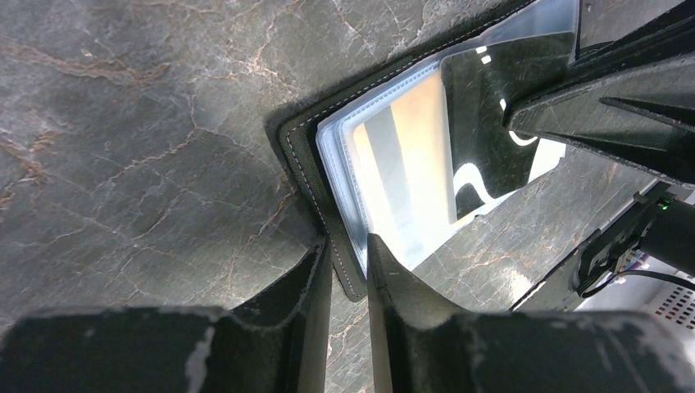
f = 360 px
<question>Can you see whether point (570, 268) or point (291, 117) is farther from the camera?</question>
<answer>Point (570, 268) is more distant.</answer>
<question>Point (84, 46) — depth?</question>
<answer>Depth: 8.3 centimeters.</answer>
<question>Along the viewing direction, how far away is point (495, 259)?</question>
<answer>Roughly 24.6 centimeters from the viewpoint.</answer>
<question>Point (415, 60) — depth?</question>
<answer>13.3 centimeters or so.</answer>
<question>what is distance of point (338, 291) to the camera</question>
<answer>The depth is 17.1 centimeters.</answer>
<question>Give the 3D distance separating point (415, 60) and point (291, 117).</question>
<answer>Close to 5.2 centimeters.</answer>
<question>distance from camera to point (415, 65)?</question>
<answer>Looks like 13.2 centimeters.</answer>
